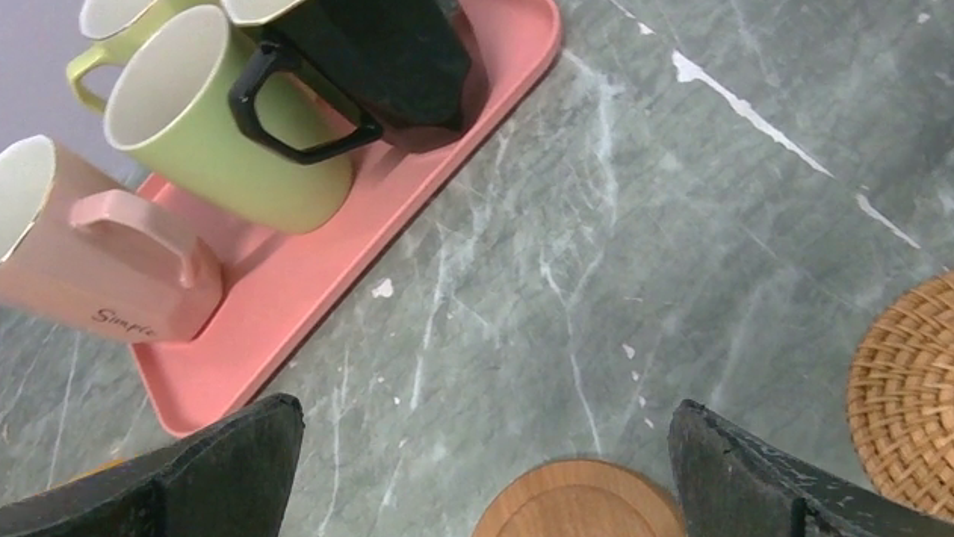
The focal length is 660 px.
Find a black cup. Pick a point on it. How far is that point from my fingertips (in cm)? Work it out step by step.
Where the fingertips would meet: at (481, 407), depth: about 14.9 cm
Black cup: at (369, 35), depth: about 27.0 cm
Forward = object depth - fingertip depth = 27.0 - 14.9 = 12.1 cm
Right of the fingertips: about -5.1 cm
Down from the fingertips: about -14.0 cm
Distance = sqrt(forward^2 + right^2 + down^2) = sqrt(12.1^2 + (-5.1)^2 + (-14.0)^2) = 19.2 cm
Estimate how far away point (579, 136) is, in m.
0.31
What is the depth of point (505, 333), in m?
0.29
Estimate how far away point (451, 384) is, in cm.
29.1
